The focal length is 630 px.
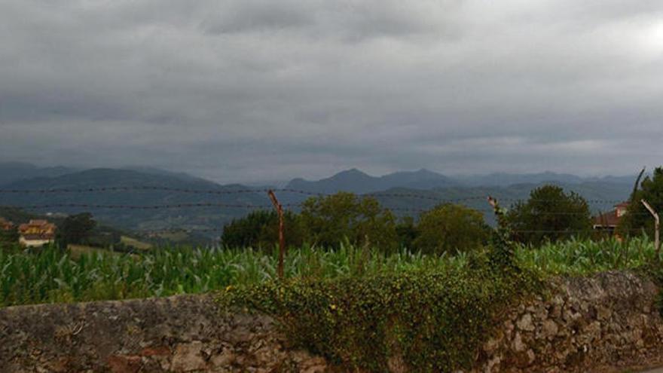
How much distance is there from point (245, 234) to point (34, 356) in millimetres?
42133

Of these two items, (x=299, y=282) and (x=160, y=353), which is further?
(x=299, y=282)

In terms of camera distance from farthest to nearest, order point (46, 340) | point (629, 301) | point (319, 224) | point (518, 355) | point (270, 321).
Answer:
point (319, 224) > point (629, 301) > point (518, 355) > point (270, 321) > point (46, 340)

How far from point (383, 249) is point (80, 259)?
436 centimetres

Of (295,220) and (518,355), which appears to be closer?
(518,355)

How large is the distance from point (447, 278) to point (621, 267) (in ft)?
14.5

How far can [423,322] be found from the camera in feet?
23.6

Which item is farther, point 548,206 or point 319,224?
point 319,224

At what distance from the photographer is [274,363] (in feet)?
20.6

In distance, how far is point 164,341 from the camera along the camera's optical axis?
18.7 ft

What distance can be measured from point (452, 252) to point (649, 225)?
19209 millimetres

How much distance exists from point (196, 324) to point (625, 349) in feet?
22.3

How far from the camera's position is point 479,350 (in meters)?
7.69

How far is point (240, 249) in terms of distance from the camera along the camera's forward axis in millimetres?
9297

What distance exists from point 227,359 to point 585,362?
17.9 feet

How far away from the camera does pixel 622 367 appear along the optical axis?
9.27 meters

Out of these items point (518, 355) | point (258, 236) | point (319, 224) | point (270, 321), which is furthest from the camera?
point (319, 224)

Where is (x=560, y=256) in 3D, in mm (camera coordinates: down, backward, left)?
(1237, -11180, -4050)

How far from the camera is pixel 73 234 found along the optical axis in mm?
7062

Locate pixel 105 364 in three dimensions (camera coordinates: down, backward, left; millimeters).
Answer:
(1513, -5391, 1927)

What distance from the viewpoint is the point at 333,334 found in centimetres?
656

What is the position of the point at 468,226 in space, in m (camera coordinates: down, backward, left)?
(3.95, -62.62, -13.52)

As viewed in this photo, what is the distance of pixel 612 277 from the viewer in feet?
31.8
